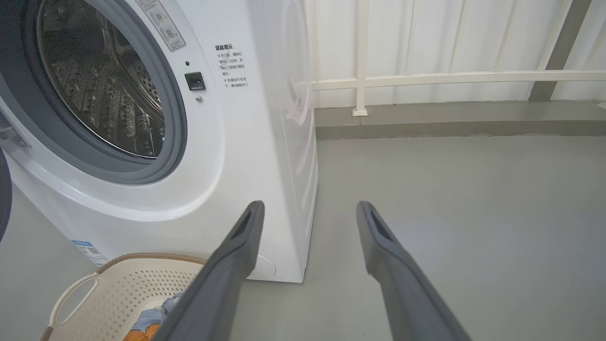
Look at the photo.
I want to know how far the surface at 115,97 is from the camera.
Roughly 51.8 centimeters

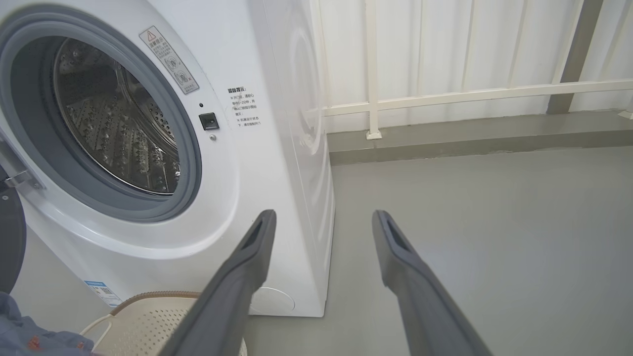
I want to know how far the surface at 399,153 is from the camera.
Roughly 102.0 centimeters

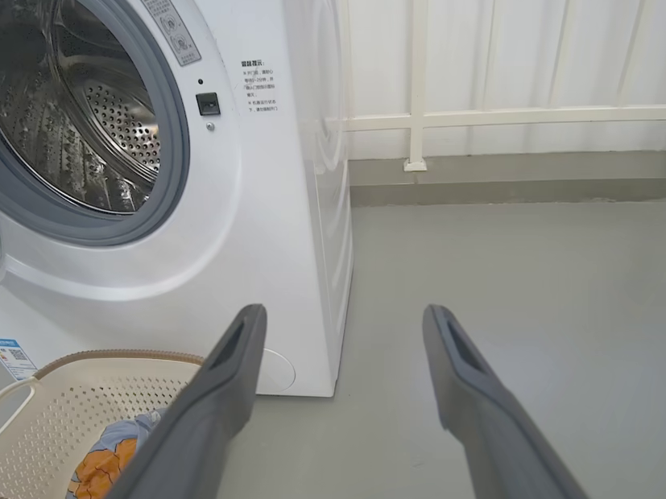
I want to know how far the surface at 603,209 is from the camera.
Roughly 104.3 centimeters

